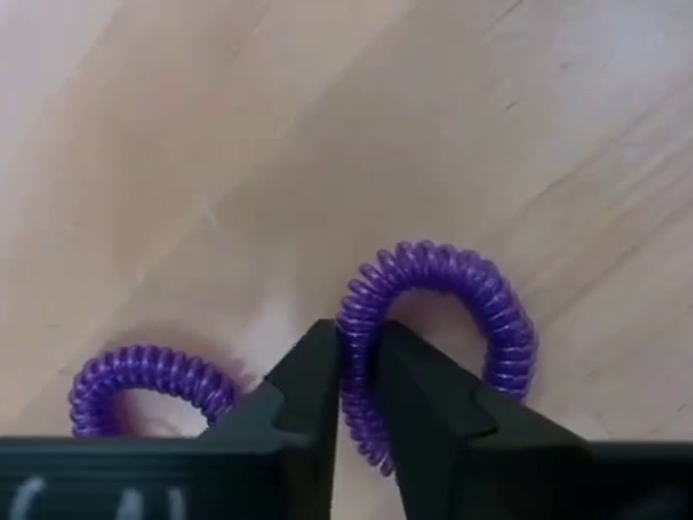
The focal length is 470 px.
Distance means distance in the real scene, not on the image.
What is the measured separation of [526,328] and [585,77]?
5.2cm

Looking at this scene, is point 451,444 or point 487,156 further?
point 487,156

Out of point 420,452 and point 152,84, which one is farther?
point 152,84

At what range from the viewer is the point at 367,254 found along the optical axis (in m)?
0.108

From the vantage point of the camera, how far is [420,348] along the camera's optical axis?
0.090m

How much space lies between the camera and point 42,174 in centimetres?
11.1

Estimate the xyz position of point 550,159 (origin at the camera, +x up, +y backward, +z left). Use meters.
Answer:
(0.021, -0.099, -0.042)

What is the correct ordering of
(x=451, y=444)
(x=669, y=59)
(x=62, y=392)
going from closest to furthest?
(x=451, y=444), (x=669, y=59), (x=62, y=392)

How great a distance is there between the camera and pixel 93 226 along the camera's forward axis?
0.113 m

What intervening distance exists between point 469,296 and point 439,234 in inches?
0.64

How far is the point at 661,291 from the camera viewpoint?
103 mm

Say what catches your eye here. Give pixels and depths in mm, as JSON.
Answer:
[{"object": "purple spring keychain", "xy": [449, 327], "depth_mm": 108}]

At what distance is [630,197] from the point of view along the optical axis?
0.326ft

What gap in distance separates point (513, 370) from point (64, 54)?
4.82 inches

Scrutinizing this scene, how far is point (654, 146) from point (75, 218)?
131 mm

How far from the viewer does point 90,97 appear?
0.106m

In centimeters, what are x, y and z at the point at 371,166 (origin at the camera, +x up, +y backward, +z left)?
(2.0, -10.3, -0.5)

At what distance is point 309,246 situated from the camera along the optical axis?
0.109 metres
